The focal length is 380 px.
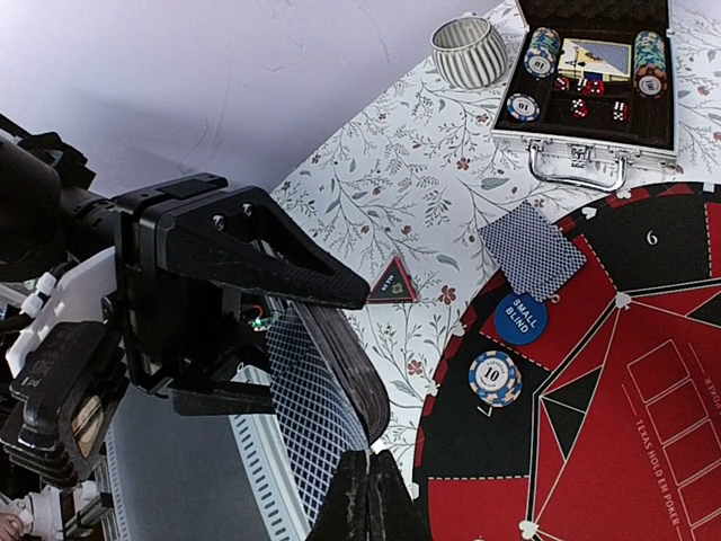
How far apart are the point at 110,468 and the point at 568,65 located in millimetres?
965

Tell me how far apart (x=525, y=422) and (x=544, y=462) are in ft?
0.127

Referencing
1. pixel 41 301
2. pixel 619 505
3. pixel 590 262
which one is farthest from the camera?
pixel 590 262

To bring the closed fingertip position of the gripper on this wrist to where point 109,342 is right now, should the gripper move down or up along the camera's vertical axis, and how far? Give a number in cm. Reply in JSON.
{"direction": "up", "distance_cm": 2.7}

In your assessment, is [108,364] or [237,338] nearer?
[108,364]

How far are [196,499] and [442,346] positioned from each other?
0.383 m

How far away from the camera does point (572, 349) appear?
28.3 cm

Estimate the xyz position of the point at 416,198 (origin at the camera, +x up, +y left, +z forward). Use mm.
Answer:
(81, -63, 444)

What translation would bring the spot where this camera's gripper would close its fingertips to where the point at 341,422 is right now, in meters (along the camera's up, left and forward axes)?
(0.004, 0.008, 0.021)

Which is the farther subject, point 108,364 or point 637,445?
point 637,445

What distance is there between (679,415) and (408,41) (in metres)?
0.663

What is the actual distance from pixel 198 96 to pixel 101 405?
541 millimetres

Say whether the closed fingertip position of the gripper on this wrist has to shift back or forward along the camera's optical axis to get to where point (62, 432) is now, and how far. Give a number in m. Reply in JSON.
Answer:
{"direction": "back", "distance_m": 0.018}

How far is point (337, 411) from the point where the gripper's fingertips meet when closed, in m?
0.026

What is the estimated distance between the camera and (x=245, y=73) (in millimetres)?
524

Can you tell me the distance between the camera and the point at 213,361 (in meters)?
0.175

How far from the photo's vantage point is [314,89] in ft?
1.942

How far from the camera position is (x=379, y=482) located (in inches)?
2.92

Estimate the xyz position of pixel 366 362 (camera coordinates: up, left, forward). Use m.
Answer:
(-0.029, -0.001, 0.116)

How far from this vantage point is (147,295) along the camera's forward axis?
0.450ft

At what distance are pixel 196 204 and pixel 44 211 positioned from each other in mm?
86

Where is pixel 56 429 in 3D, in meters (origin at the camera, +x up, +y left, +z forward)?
(-0.043, 0.081, 0.073)

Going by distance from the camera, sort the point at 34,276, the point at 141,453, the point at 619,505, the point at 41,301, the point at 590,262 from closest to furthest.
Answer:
1. the point at 41,301
2. the point at 34,276
3. the point at 619,505
4. the point at 590,262
5. the point at 141,453

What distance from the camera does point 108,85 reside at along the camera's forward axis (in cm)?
43.5

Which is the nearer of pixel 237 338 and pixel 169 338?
pixel 169 338

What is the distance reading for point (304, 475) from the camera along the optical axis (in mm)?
123

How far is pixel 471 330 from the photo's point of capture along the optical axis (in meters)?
0.340
